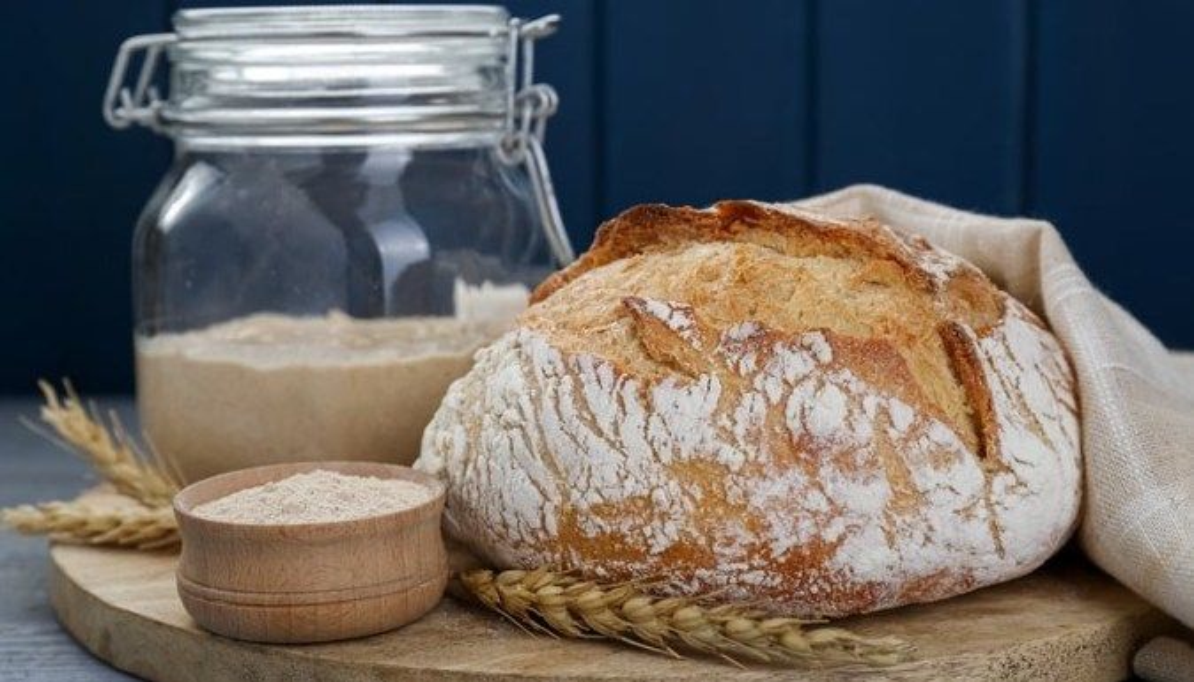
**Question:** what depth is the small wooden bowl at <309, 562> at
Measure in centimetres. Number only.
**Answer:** 73.2

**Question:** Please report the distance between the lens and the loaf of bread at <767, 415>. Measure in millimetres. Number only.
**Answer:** 743

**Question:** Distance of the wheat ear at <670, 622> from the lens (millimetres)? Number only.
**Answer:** 723

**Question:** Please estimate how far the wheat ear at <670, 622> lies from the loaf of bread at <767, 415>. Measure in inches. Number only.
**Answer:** 2.6

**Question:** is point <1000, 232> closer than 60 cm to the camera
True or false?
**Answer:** false

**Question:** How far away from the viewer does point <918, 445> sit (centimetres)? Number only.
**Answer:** 74.7

